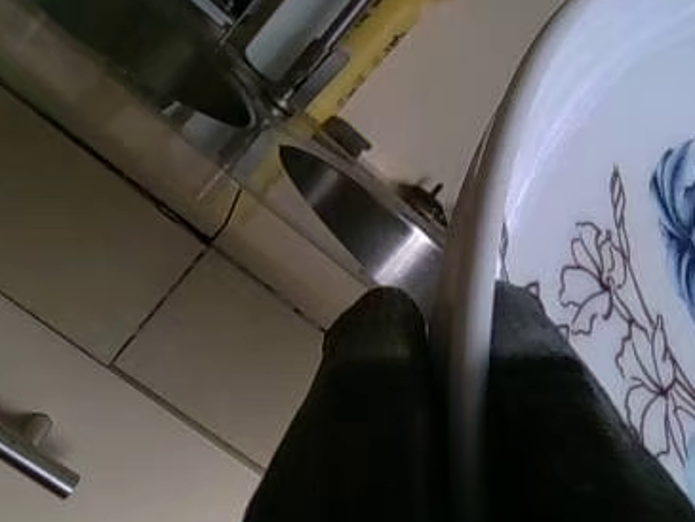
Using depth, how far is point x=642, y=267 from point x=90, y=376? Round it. 24 cm
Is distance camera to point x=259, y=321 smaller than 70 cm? Yes
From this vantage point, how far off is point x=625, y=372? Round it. 12 cm
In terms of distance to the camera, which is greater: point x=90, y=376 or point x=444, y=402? Point x=90, y=376
